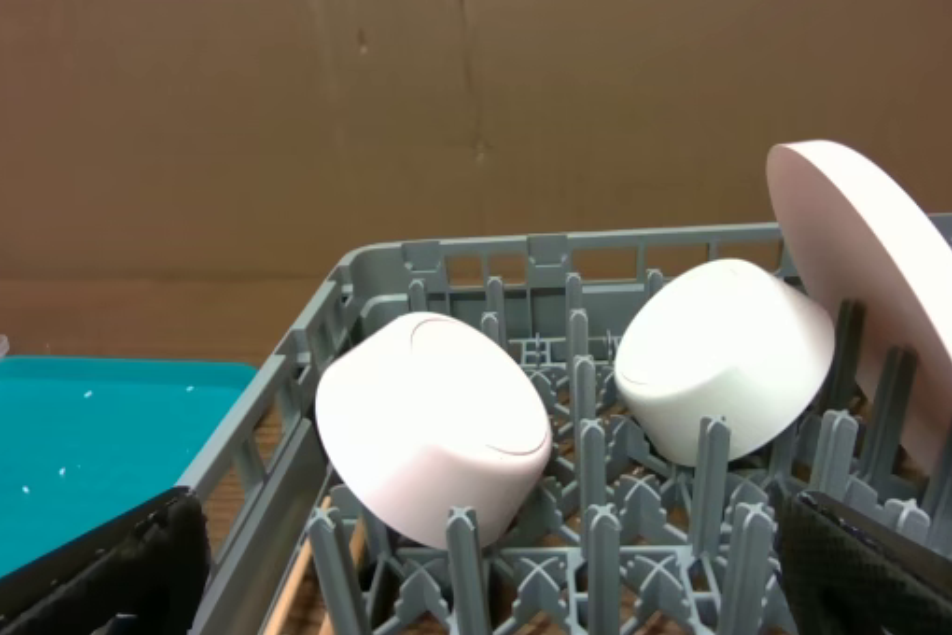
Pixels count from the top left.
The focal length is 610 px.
Q: Planning a pinch grasp: is the bowls located at (434, 424) narrower than the 2.2 inches finger gap? (Y/N)
A: N
Q: please estimate depth for the bowls located at (434, 424)
A: 9.7 inches
